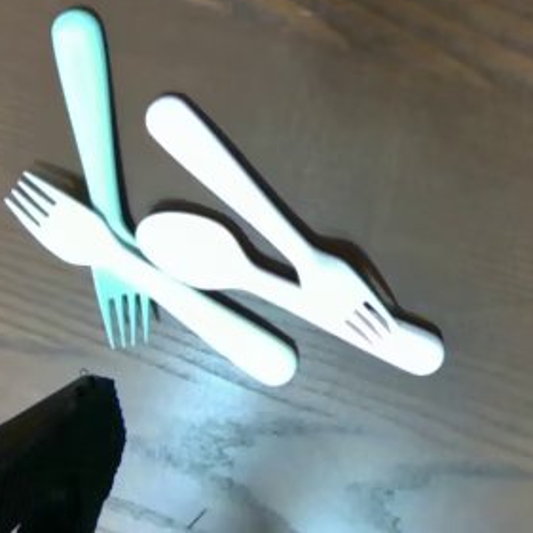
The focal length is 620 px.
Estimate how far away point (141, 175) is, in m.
0.301
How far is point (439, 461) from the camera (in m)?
0.314
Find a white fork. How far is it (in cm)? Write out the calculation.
Position in the image: (61, 220)
Opposite edges: (12, 191), (290, 377)
Span in the image = √((290 - 12)² + (377 - 191)²) = 334 px
Physical span ≈ 16.0 cm
Distance = focal length · physical span / span in the image = 620 · 16.0 / 334 = 29.7 cm
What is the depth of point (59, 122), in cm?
29.8
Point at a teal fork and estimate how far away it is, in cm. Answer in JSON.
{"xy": [78, 40], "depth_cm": 28.8}
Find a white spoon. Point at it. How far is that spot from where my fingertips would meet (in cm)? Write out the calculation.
Where the fingertips would meet: pixel (336, 410), depth ≈ 9.5 cm
White spoon: pixel (188, 245), depth ≈ 29.3 cm
Forward = object depth - fingertip depth = 29.3 - 9.5 = 19.8 cm
Right of the fingertips ≈ -7.2 cm
Down from the fingertips ≈ -0.9 cm
Straight-line distance = √(forward² + right² + down²) = √(19.8² + (-7.2)² + (-0.9)²) = 21.1 cm
